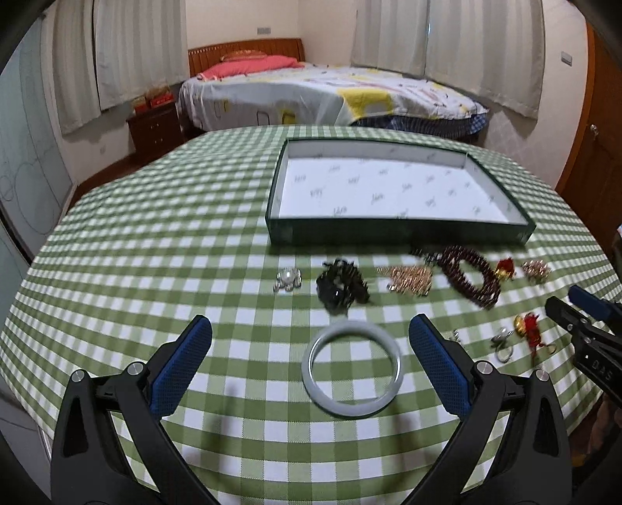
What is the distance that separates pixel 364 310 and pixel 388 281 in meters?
0.037

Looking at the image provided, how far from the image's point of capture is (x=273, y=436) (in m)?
0.114

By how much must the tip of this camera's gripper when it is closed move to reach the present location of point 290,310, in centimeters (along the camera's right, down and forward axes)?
(-1.5, 1.2, 5.1)

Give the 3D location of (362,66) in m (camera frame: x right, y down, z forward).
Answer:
(0.473, -1.689, 1.683)

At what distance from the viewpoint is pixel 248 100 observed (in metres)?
0.855

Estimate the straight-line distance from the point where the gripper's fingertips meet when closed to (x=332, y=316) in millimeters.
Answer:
52

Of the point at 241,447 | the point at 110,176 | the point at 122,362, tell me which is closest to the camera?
the point at 241,447

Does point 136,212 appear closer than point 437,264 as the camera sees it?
No

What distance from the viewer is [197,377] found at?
0.454 feet

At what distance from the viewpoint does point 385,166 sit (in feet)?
1.137

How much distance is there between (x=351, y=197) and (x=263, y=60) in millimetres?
2212

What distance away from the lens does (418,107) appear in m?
0.729

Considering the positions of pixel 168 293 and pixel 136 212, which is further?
pixel 136 212

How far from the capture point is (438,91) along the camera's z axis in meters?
1.061

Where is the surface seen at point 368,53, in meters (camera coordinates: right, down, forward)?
(0.513, -1.750, 1.541)

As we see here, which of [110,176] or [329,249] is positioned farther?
[110,176]

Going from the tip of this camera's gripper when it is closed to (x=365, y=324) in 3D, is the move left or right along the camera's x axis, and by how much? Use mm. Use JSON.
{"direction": "right", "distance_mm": 40}

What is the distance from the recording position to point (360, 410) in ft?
0.398

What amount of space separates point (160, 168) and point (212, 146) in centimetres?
14.7

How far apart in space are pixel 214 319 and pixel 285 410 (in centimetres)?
9.0

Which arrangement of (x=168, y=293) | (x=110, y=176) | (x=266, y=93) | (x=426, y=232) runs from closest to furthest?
1. (x=168, y=293)
2. (x=426, y=232)
3. (x=266, y=93)
4. (x=110, y=176)

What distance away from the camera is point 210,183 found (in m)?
0.325

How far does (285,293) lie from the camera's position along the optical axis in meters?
0.192

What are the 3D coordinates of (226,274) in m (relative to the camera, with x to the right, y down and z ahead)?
(-0.075, 0.022, 0.206)

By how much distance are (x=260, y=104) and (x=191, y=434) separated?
3.237 ft

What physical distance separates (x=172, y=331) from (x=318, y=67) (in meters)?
2.590

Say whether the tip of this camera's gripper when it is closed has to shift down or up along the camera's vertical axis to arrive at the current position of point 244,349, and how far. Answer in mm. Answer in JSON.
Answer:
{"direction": "down", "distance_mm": 36}
